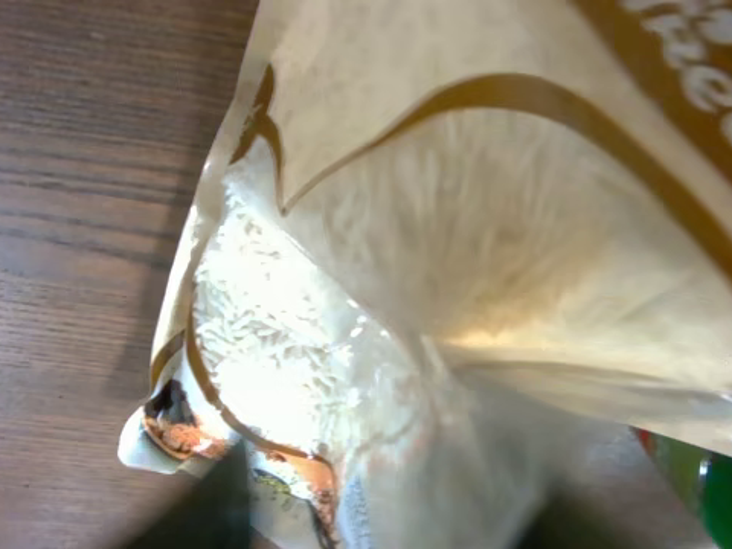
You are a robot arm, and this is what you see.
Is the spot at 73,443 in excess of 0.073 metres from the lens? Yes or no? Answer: yes
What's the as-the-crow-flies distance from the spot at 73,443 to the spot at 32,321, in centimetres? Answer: approximately 5.0 centimetres
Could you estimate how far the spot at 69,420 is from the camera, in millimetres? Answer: approximately 170 millimetres
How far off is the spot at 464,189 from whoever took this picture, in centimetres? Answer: approximately 12.5 centimetres
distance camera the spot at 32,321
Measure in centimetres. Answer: approximately 15.3 centimetres
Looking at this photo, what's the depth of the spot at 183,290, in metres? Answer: approximately 0.139 metres
